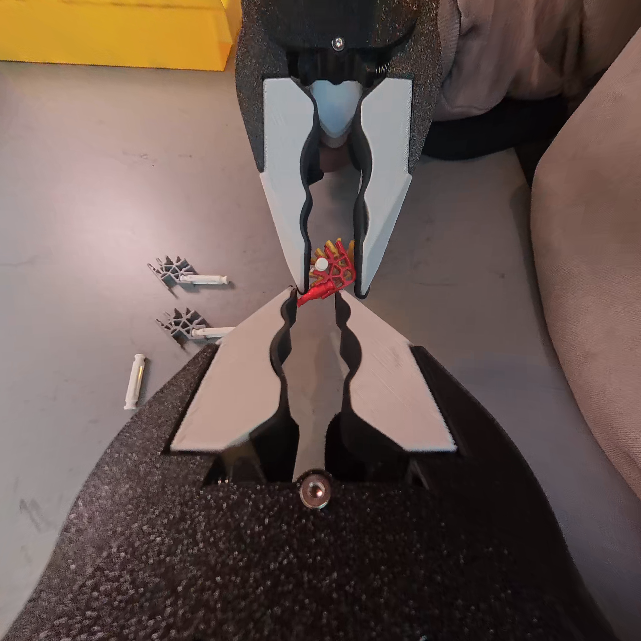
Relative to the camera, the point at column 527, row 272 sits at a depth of 8.2 in.
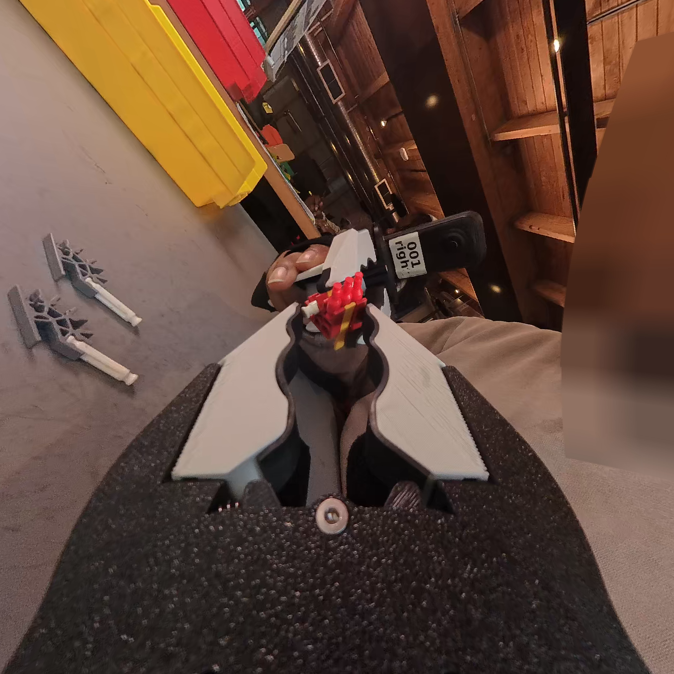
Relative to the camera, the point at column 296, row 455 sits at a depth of 2.9 in.
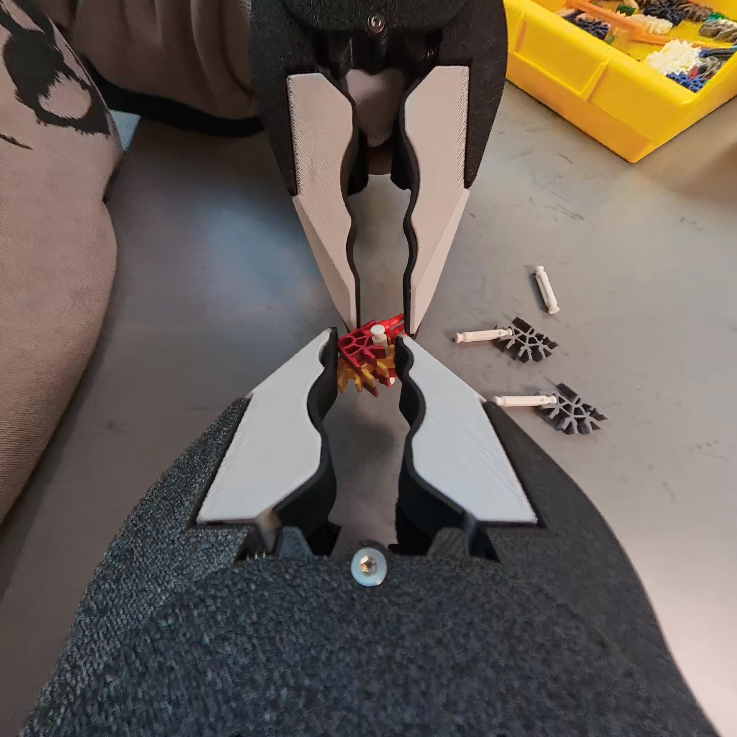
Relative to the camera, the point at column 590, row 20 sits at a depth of 12.1 in.
